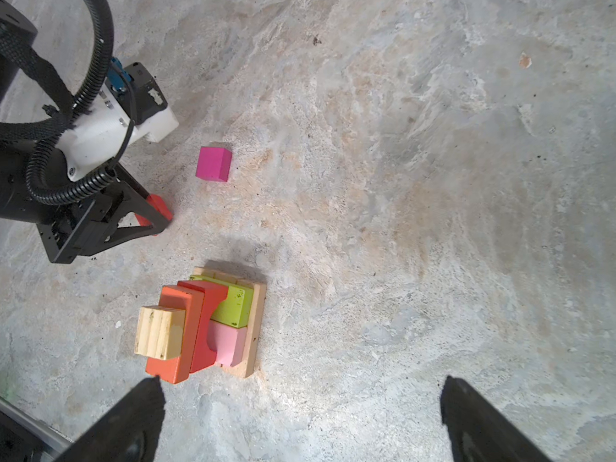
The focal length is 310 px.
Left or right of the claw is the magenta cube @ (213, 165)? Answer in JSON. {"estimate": "left"}
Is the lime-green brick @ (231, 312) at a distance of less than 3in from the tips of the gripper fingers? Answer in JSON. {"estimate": false}
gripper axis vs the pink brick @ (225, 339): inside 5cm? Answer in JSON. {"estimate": false}
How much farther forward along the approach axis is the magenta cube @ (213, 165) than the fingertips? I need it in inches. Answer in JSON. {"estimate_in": 9.3}
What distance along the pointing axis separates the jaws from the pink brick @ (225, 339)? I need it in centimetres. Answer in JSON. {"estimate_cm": 12.7}
